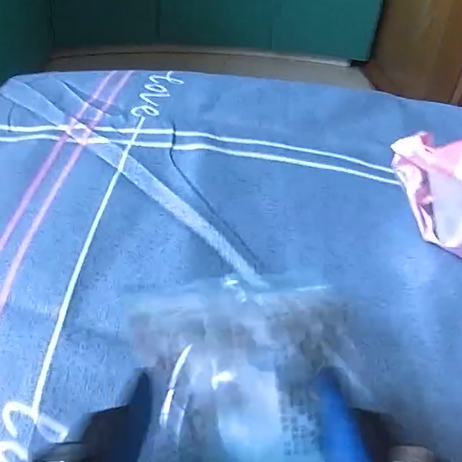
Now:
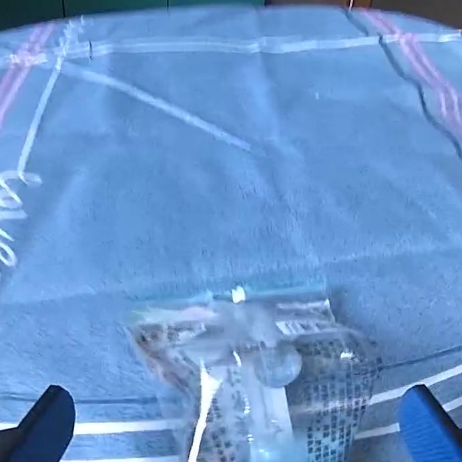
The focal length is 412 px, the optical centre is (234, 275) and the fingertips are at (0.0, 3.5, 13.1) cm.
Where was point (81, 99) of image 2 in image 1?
[148, 246]
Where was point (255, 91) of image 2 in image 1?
[409, 282]
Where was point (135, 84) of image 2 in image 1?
[233, 235]
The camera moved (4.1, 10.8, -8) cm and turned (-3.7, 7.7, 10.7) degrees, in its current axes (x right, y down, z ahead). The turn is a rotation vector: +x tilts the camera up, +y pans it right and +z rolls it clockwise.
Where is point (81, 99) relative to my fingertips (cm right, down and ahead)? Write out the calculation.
Same point in image 1: (148, 246)
Lens distortion: too large to triangulate
Depth by eye ≈ 24.9 cm
Right of the camera ≈ -10.5 cm
Down from the camera ≈ -12.1 cm
Offset = (right, down, depth) - fingertips = (-10.5, -12.1, 24.9) - (0.0, 3.5, 13.1) = (-10.5, -15.6, 11.8) cm
Is that point where the fingertips would close? no
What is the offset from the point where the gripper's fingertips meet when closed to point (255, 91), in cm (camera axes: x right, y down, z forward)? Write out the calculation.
Same point in image 1: (409, 282)
Lens distortion: too large to triangulate
Depth by eye ≈ 26.6 cm
Right of the camera ≈ 1.4 cm
Down from the camera ≈ -12.8 cm
Offset = (right, down, depth) - fingertips = (1.4, -12.8, 26.6) - (0.0, 3.5, 13.1) = (1.4, -16.3, 13.5) cm
Is that point where the fingertips would close? no
